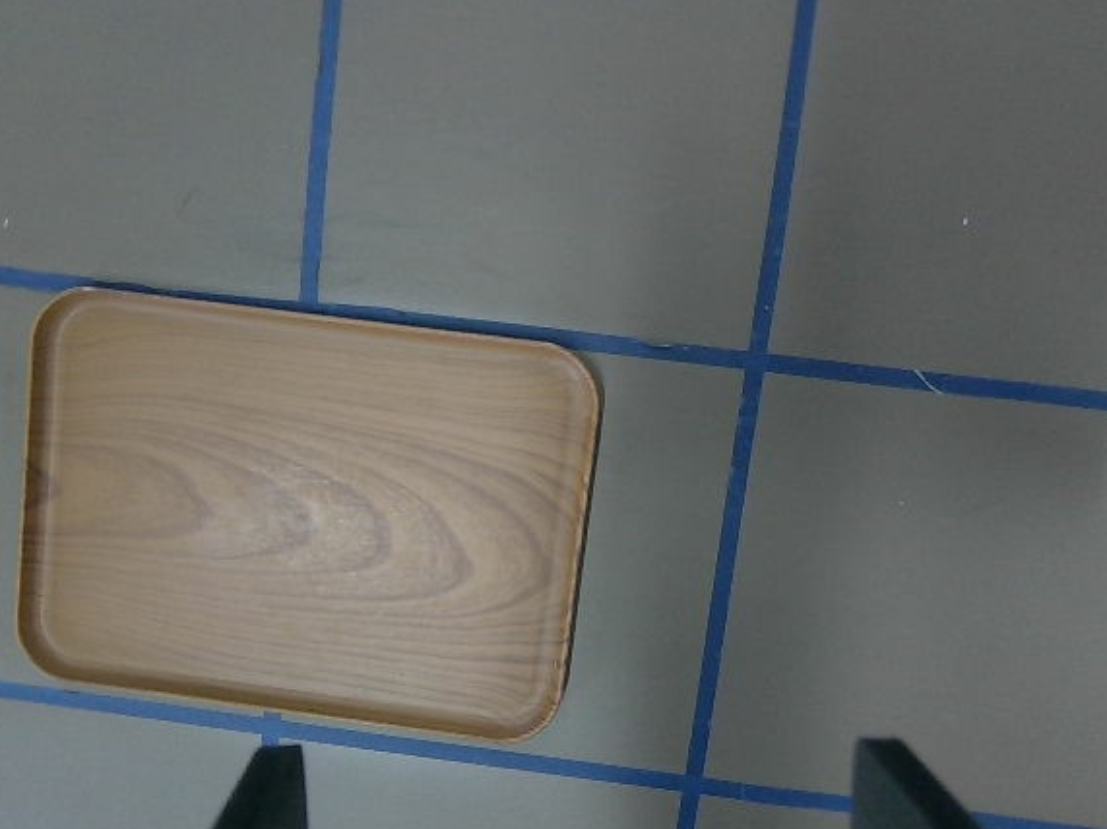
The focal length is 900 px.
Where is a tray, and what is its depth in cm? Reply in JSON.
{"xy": [293, 512], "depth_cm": 50.0}
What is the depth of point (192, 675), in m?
0.514
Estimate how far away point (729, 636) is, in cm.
49.8
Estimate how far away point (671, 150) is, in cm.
46.9
